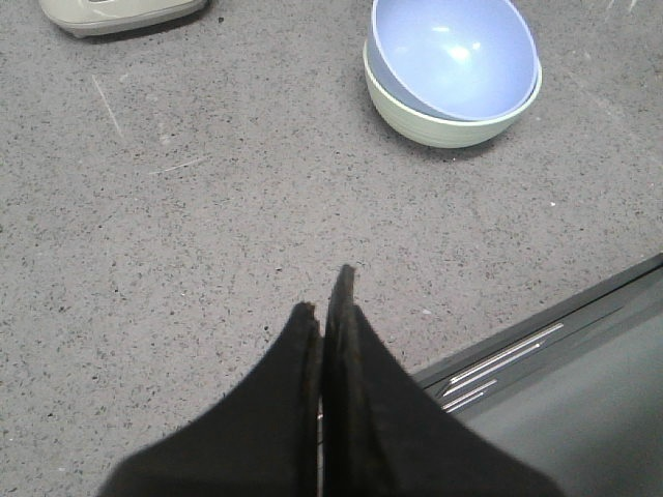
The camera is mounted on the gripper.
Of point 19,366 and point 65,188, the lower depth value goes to point 19,366.
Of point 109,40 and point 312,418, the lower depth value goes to point 312,418.
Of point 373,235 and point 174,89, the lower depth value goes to point 373,235.
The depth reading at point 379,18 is 38.4 centimeters.
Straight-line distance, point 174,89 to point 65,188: 12.2 centimeters.
